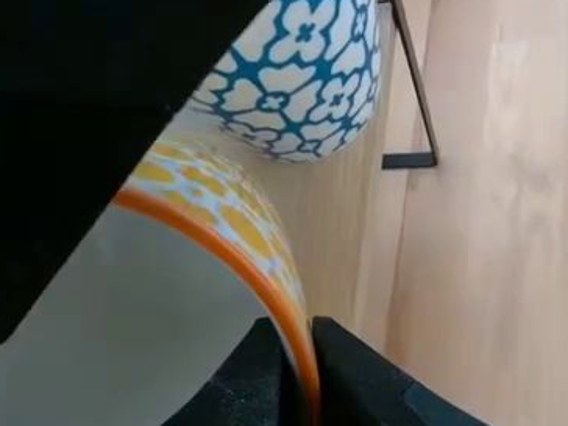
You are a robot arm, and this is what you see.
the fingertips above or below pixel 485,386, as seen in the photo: Above.
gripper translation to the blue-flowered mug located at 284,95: 0.001 meters to the left / 0.045 meters up / 0.070 meters forward.
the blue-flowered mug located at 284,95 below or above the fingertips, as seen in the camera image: Above.
